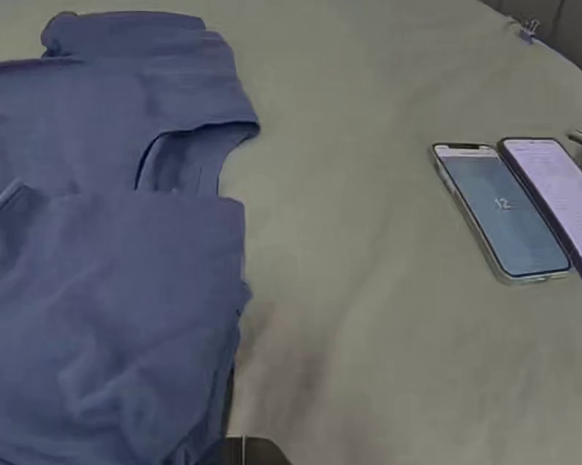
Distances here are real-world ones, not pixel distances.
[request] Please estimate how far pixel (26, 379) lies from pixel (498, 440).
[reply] About 0.237 meters
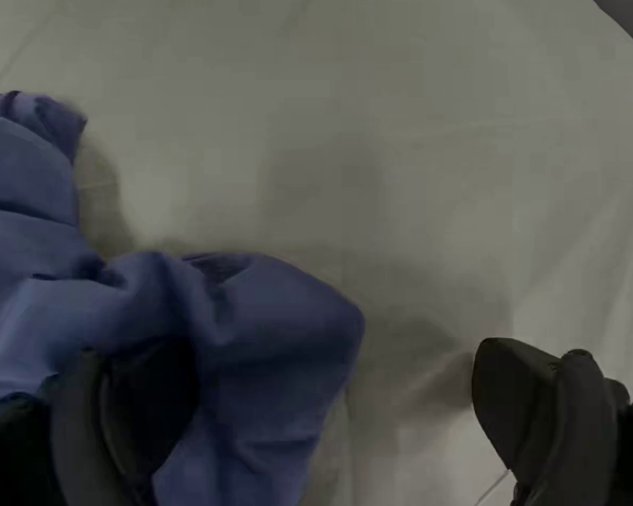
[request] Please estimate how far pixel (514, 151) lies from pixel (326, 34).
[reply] About 0.112 meters
